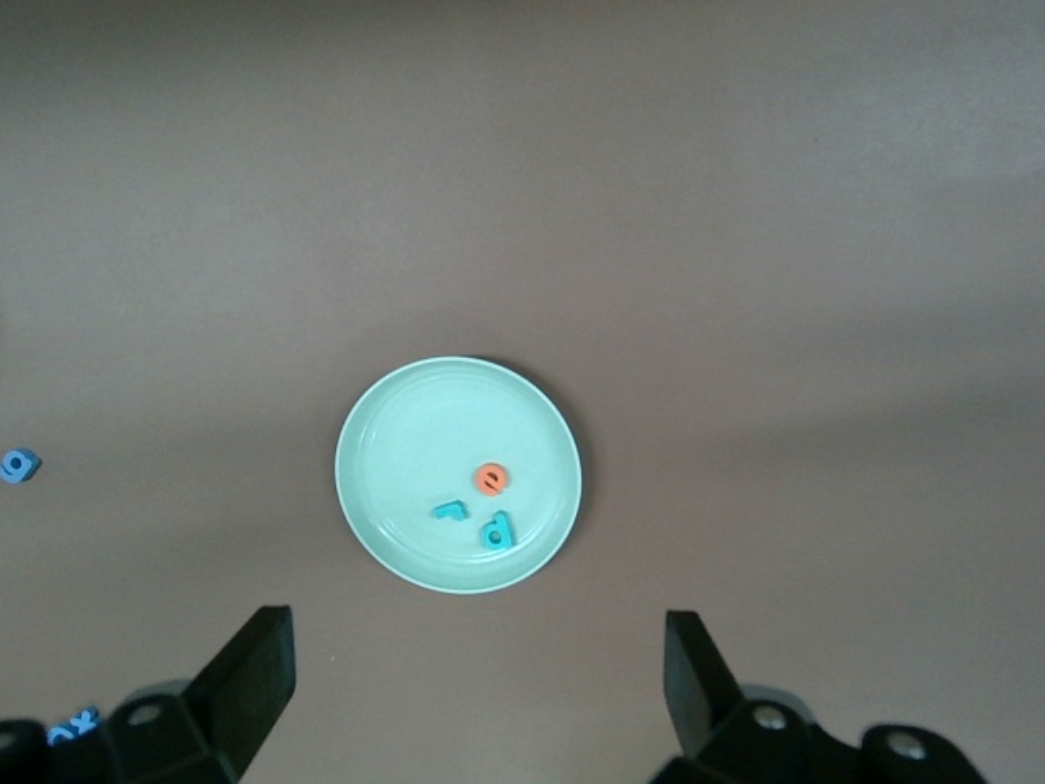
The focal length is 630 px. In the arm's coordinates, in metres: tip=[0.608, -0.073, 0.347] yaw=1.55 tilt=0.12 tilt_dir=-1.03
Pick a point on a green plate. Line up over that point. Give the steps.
Green plate: at (392, 459)
Where the gripper would land: (553, 390)
Error right in the image ≈ -0.134 m
Error up in the image ≈ -0.059 m
Image right, in the arm's axes = (cos(yaw), sin(yaw)) = (cos(1.55), sin(1.55)) = (0.021, 1.000)
Image up, in the arm's axes = (-sin(yaw), cos(yaw)) = (-1.000, 0.021)
Move = error right * image right + error up * image up = -0.134 * (0.021, 1.000) + (-0.059) * (-1.000, 0.021) = (0.056, -0.135) m
New position = tip + move = (0.608, -0.073) + (0.056, -0.135) = (0.664, -0.208) m
Distance to move = sqrt(0.056^2 + (-0.135)^2) = 0.146 m
Lined up already (within 0.02 m)? 0.146 >= 0.02, so no
